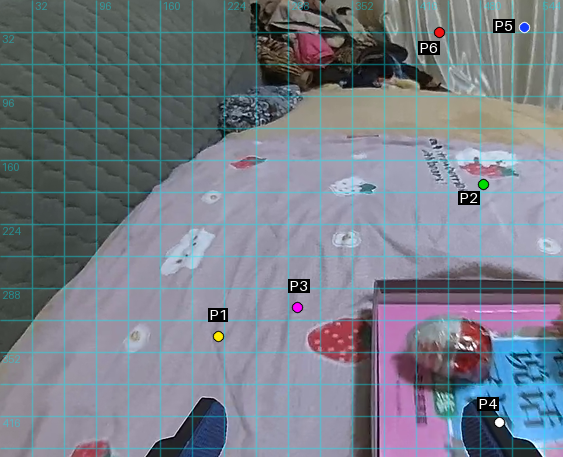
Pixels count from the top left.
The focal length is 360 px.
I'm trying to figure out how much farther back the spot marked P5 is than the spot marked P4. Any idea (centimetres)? That's about 170.7 cm.
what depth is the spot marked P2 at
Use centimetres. 54.3 cm from the camera.
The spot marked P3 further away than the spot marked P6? no
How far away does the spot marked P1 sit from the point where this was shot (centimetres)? I'd estimate 34.6 cm.
